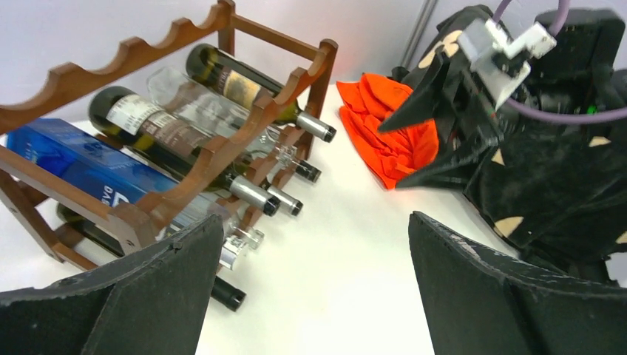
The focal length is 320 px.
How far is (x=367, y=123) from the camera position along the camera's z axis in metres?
0.782

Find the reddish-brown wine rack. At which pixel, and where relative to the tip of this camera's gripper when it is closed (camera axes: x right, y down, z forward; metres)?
(81, 74), offset (-0.276, -0.141, 0.222)

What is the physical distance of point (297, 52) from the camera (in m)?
0.557

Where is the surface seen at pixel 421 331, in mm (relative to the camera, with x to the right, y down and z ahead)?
(165, 245, 508)

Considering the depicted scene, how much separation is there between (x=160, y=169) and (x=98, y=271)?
388mm

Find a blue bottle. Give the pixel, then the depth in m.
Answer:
(81, 160), 0.349 m

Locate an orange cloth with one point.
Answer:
[386,137]

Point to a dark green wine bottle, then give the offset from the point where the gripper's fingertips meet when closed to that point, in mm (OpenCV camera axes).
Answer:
(233, 80), offset (-144, -186, 396)

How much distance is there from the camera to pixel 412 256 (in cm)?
14.1

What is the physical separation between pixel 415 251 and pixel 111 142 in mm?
458

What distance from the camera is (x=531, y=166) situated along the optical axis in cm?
60.8

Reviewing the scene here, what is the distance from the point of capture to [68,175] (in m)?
0.353

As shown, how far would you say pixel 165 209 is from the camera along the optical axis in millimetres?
281

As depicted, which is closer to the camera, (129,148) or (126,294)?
(126,294)

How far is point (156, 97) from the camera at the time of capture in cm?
51.6

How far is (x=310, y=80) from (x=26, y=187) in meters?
0.391

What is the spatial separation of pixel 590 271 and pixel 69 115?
1064mm

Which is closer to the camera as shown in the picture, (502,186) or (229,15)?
(229,15)

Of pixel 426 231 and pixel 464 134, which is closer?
pixel 426 231

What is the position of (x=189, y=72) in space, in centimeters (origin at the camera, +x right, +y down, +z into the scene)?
(-23.2, -19.2, 57.1)

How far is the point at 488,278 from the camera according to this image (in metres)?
0.079
